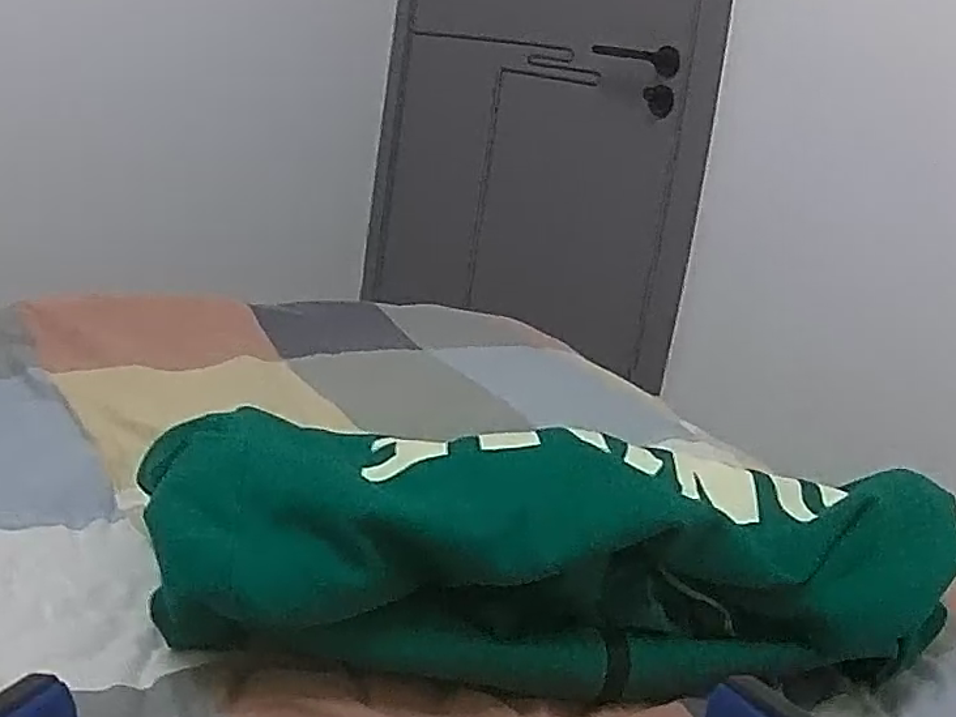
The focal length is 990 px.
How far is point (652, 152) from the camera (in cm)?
159.3
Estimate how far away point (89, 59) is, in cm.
186.7
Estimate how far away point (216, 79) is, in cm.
203.8
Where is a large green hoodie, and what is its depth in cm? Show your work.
Location: (558, 560)
Edges: (529, 692), (562, 428)
Size in pixels = sqrt((562 - 529)**2 + (692 - 428)**2) = 266 px
Actual size ~ 15.9 cm
Depth = focal length * actual size / size in pixels = 990 * 15.9 / 266 = 59.2 cm
